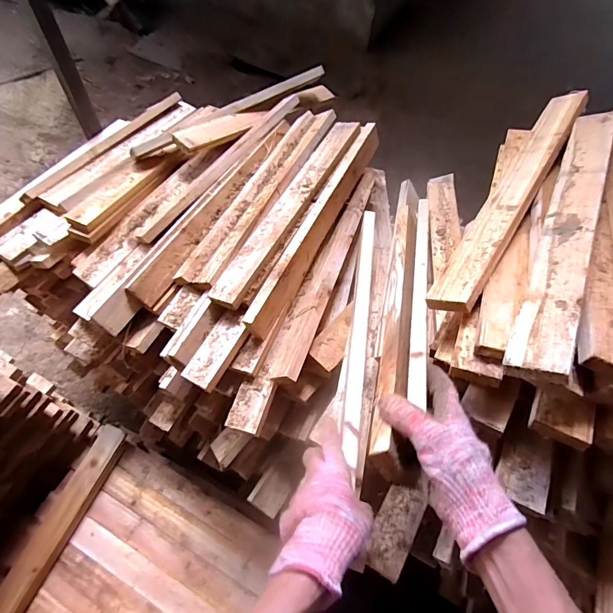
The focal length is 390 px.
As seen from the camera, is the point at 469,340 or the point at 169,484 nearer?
the point at 469,340

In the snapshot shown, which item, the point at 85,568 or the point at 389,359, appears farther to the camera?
the point at 85,568

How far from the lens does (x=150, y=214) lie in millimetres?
793

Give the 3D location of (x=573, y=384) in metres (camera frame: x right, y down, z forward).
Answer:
(0.255, 0.075, 0.374)

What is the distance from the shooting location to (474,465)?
0.326 m

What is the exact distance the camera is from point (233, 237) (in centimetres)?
69.7

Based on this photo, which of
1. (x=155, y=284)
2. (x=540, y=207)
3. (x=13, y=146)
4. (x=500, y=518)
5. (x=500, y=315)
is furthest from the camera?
(x=13, y=146)

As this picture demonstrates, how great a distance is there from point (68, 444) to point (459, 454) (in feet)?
2.780

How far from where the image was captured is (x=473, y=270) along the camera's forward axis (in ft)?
1.545

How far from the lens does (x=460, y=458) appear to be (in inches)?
12.96

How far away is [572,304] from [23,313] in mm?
1602

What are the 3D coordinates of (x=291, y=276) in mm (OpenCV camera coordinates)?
(-25, -50, 653)

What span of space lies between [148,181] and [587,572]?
3.223ft

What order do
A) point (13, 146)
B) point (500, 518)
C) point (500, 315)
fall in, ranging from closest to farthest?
1. point (500, 518)
2. point (500, 315)
3. point (13, 146)

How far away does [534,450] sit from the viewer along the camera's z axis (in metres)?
0.452

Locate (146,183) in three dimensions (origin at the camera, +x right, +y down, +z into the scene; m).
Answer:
(-0.342, -0.262, 0.834)

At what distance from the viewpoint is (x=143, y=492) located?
2.782ft

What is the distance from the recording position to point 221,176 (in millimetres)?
797

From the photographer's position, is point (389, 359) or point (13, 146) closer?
point (389, 359)

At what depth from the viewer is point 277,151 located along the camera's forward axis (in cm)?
82.4

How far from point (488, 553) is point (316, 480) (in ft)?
0.556

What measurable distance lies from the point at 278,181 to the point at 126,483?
0.721 meters

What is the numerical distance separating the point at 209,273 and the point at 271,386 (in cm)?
21.4
